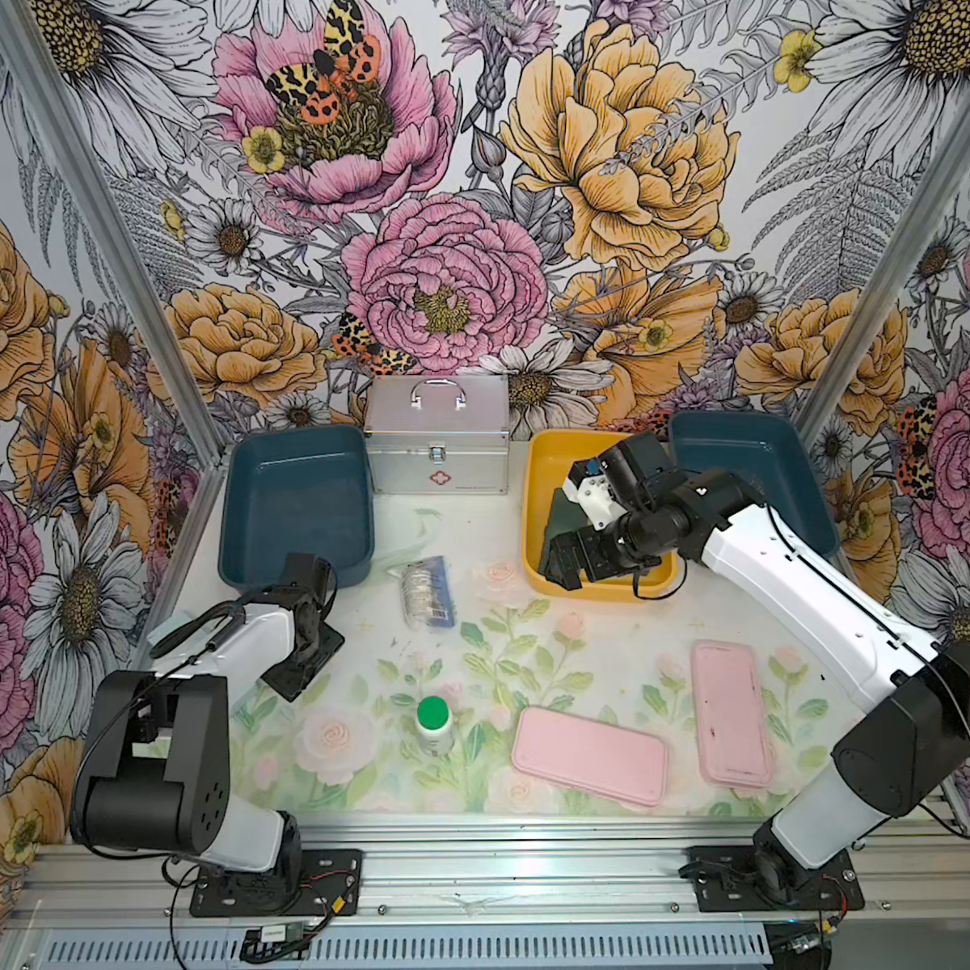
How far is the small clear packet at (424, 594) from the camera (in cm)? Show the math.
Edge pixels: (414, 560), (434, 628)
Physical size ~ 12.1 cm
Size in pixels = sqrt((434 - 414)**2 + (628 - 560)**2) = 71 px
Focal length ~ 610 px
Depth = focal length * physical size / size in pixels = 610 * 12.1 / 71 = 104.0 cm
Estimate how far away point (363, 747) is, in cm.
86.6
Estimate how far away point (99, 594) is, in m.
0.911
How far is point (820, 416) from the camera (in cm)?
118.8
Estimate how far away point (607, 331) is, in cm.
107.7
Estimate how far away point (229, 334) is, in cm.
108.0
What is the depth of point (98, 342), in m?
0.909
